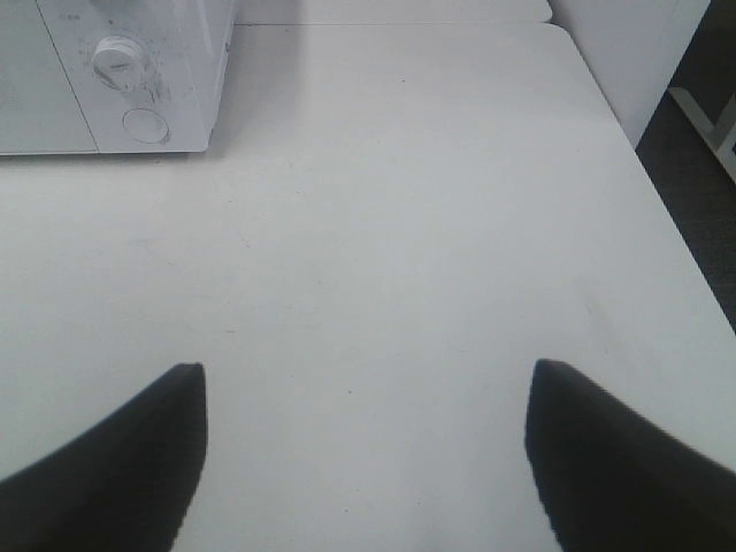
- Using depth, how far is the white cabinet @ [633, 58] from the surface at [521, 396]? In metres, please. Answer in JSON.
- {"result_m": 0.372}
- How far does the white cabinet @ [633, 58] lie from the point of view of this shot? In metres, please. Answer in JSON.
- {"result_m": 0.564}
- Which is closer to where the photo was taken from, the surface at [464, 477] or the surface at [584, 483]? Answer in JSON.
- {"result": "surface at [584, 483]"}
